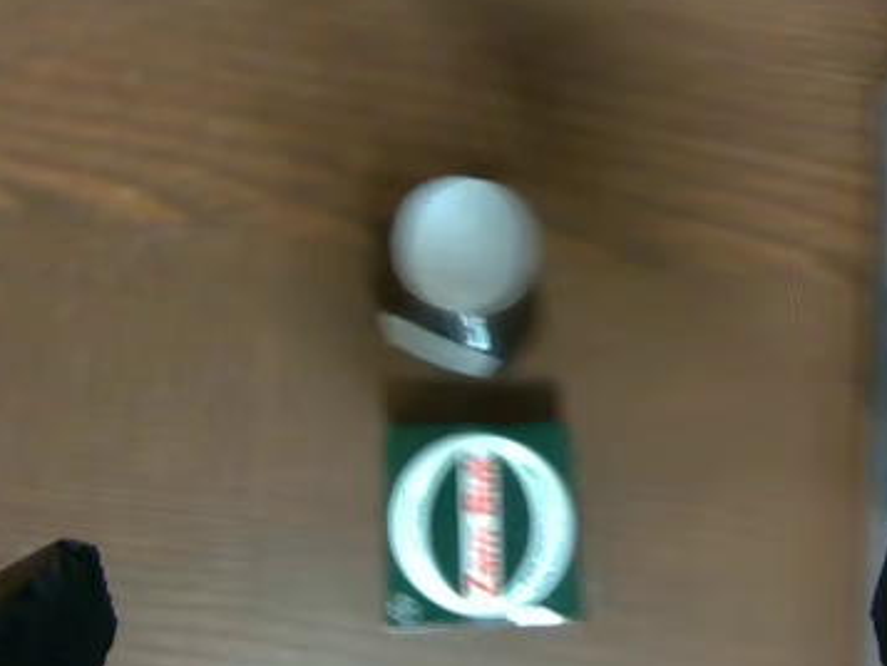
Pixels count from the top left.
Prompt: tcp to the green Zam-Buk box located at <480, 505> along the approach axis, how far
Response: 5.2 inches more.

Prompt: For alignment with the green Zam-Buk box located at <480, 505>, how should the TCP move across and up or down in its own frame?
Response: Shift 0.1 inches to the right and 4.0 inches down.

